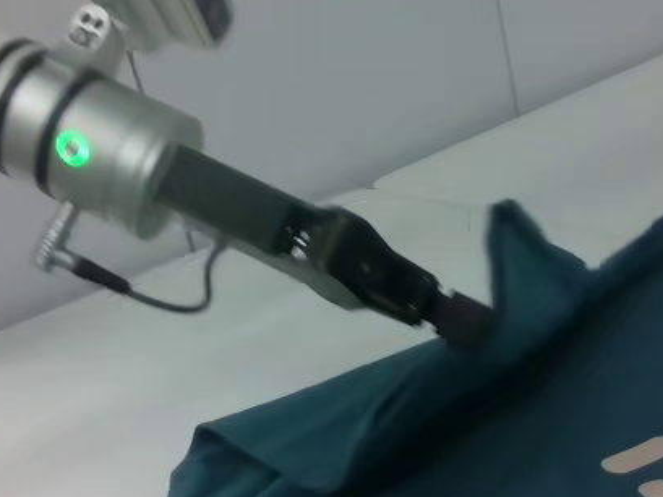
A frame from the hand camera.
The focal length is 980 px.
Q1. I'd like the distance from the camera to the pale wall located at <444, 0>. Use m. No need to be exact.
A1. 0.99

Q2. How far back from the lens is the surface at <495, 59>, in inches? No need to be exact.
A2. 41

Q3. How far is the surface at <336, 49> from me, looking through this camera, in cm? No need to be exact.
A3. 95

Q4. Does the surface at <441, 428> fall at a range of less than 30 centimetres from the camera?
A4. No

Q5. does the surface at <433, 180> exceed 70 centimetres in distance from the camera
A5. Yes

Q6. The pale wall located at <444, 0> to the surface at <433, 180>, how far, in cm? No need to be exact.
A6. 20

